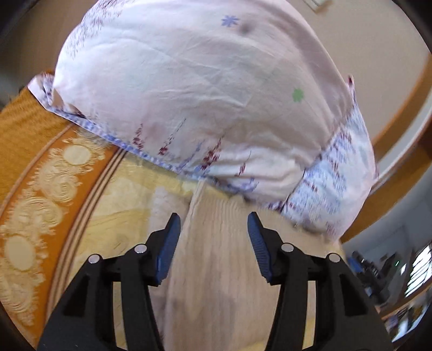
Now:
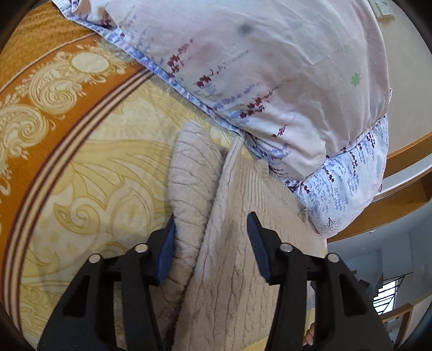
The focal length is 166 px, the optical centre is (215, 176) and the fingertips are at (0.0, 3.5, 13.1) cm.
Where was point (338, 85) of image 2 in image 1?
[280, 110]
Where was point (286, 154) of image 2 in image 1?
[255, 185]
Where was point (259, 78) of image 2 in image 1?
[204, 136]
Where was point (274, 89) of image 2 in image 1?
[221, 138]
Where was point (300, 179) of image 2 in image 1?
[282, 200]
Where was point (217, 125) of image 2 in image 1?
[187, 179]
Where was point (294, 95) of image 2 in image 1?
[242, 135]
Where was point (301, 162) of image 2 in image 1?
[274, 187]
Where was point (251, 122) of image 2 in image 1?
[212, 171]
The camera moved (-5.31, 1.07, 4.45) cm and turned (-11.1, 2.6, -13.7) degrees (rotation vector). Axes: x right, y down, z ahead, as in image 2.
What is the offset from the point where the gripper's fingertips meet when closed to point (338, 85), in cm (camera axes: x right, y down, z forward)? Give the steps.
In image 1: (280, 110)
Lens distortion: too large to triangulate
Estimated depth ≈ 14.4 cm
Right of the camera ≈ 15.9 cm
Down from the camera ≈ -11.6 cm
From the fingertips = (right, down, depth) − fingertips = (15.9, -11.6, 14.4) − (0.0, 3.5, 13.1) = (15.9, -15.1, 1.3) cm
If I closed now, would that point be between the fingertips? no
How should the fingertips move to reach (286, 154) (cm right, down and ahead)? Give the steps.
In image 1: (255, 185)
Lens distortion: too large to triangulate
Estimated depth ≈ 23.8 cm
Right of the camera ≈ 11.0 cm
Down from the camera ≈ -3.4 cm
From the fingertips = (right, down, depth) − fingertips = (11.0, -3.4, 23.8) − (0.0, 3.5, 13.1) = (11.0, -6.9, 10.7) cm
If I closed now, would that point be between the fingertips? no
